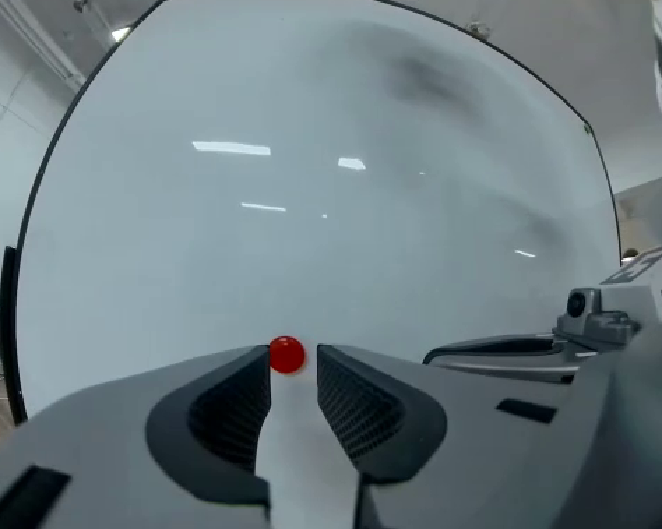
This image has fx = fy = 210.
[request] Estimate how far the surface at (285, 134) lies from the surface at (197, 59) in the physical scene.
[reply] 17 cm
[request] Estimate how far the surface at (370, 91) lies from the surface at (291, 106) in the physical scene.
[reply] 10 cm
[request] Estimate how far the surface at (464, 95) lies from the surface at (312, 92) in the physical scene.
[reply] 21 cm
